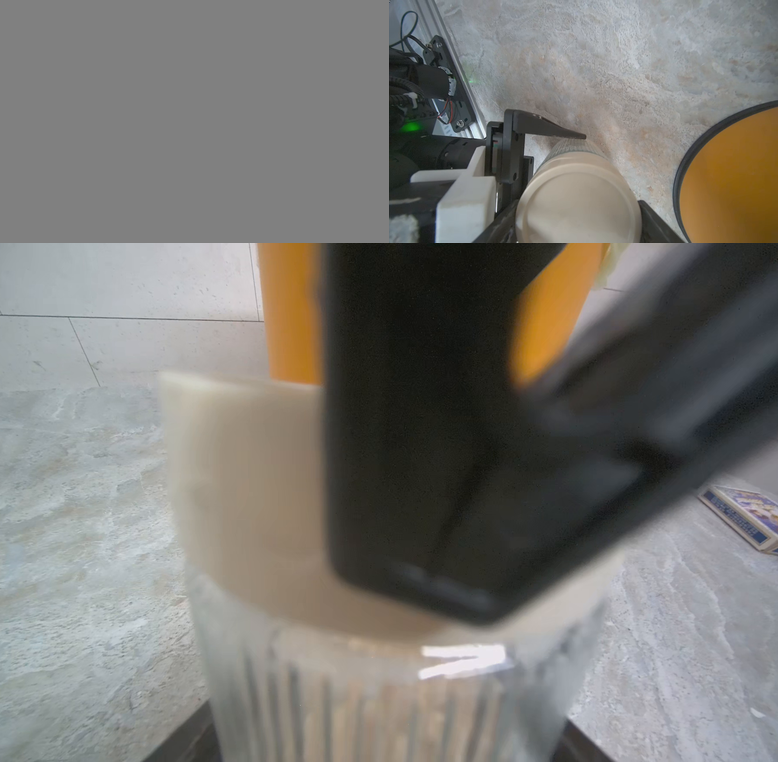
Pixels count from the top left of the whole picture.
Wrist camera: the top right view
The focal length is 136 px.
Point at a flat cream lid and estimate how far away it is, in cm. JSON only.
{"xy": [578, 201], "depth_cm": 8.6}
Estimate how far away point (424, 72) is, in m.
0.266
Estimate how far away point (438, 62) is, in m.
0.316
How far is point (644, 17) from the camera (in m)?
0.194
